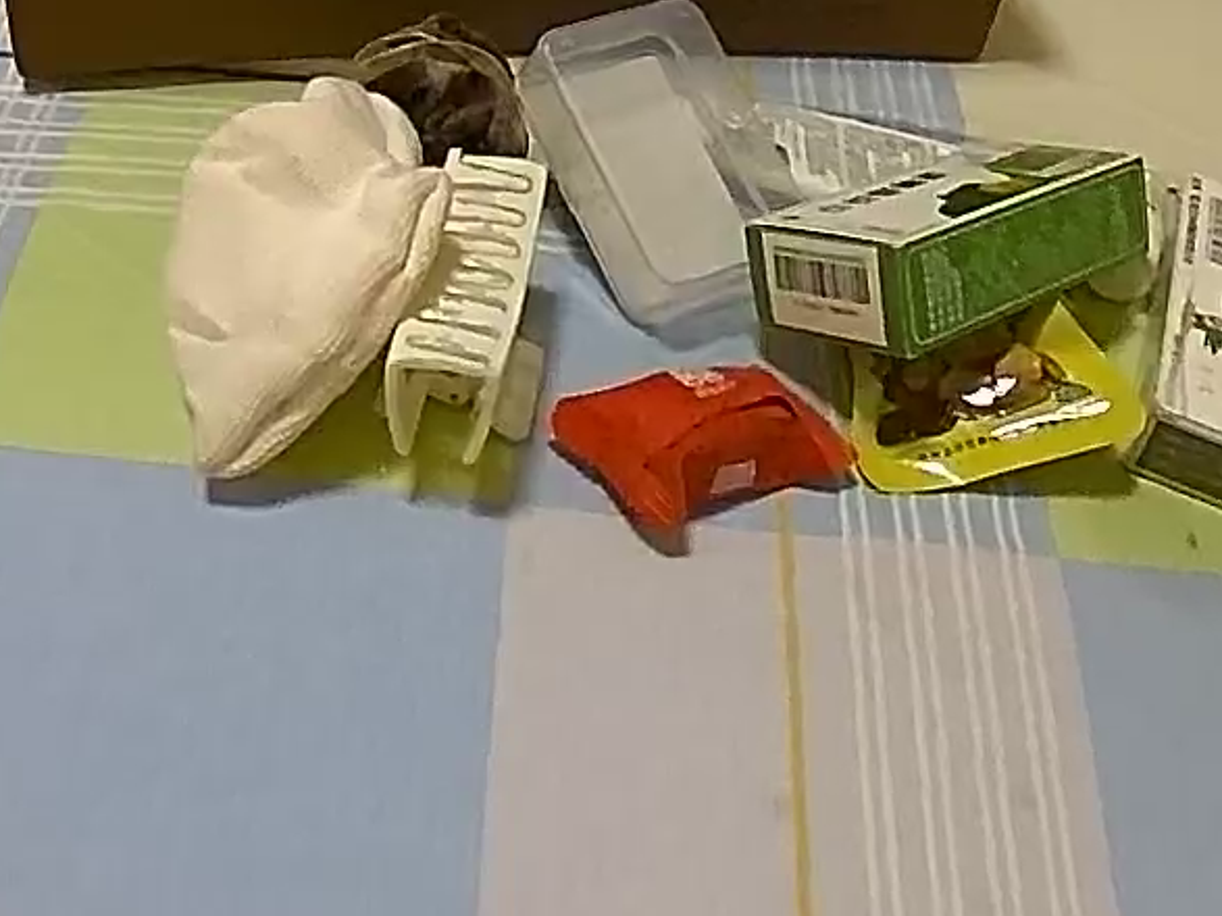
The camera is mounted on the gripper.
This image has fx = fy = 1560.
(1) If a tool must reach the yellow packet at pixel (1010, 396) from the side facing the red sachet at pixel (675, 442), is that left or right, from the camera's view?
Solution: Left
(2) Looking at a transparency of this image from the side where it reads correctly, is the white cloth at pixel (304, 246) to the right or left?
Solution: Left
